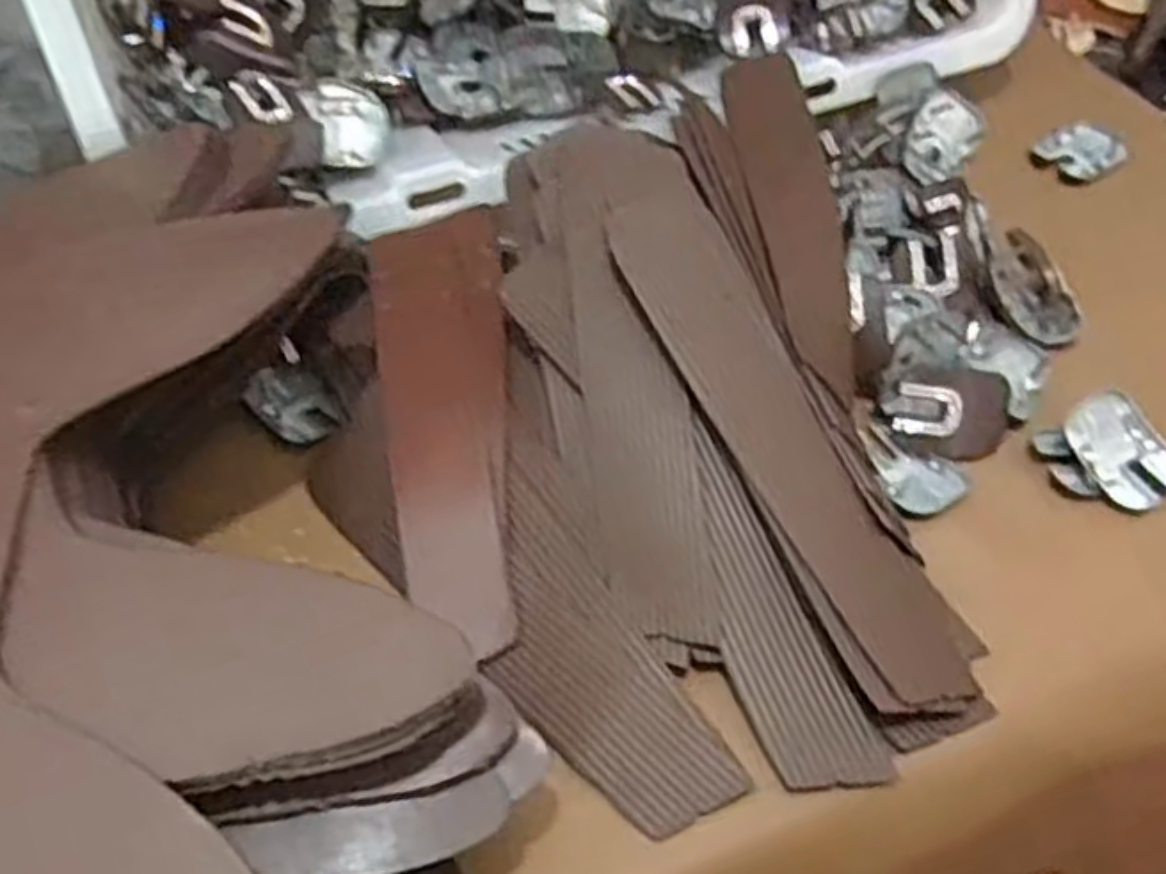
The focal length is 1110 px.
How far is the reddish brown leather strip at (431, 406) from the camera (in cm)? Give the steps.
Edges: (448, 216), (480, 659)
True size ≈ 14.7 cm
Apparent size = √((480 - 448)² + (659 - 216)²) = 444 px
Distance from the camera = focal length · true size / apparent size = 1110 · 14.7 / 444 = 36.8 cm
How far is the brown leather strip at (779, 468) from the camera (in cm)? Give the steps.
Edges: (637, 202), (937, 702)
True size ≈ 17.9 cm
Apparent size = √((937 - 637)² + (702 - 202)²) = 583 px
Distance from the camera = focal length · true size / apparent size = 1110 · 17.9 / 583 = 34.1 cm
